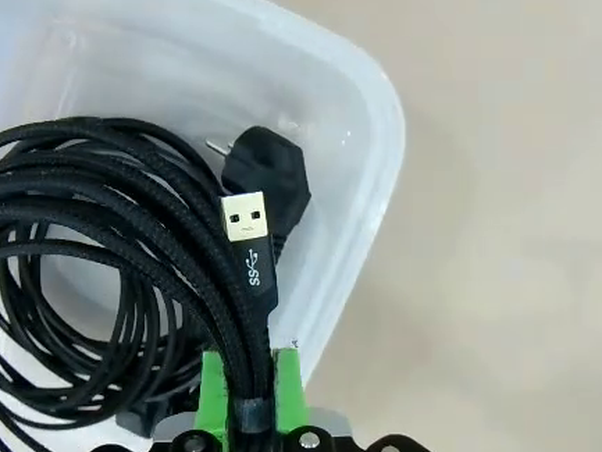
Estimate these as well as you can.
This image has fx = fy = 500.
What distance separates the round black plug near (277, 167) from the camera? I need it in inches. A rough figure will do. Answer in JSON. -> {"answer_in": 9}
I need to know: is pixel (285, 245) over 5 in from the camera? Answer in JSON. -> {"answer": true}
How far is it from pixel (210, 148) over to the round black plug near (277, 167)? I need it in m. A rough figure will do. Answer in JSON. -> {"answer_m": 0.06}
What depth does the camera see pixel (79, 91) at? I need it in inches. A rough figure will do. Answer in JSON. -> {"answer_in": 10}
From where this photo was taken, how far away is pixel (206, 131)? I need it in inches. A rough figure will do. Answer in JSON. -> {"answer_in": 11}
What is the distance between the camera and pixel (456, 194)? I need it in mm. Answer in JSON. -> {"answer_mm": 296}
